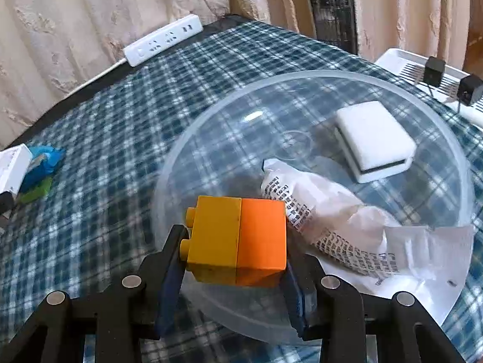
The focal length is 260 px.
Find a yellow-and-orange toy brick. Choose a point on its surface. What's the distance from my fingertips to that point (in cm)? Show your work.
Where the fingertips would meet: pixel (231, 235), depth ≈ 12.9 cm
Yellow-and-orange toy brick: pixel (237, 243), depth ≈ 9.7 cm
Ahead = object depth - fingertip depth = 9.7 - 12.9 = -3.2 cm
Right of the fingertips ≈ 0.2 cm
Down from the fingertips ≈ -0.6 cm
Distance = √(ahead² + right² + down²) = √((-3.2)² + 0.2² + (-0.6)²) = 3.3 cm
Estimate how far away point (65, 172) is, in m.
0.316
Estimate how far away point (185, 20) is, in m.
0.519
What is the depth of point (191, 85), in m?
0.359
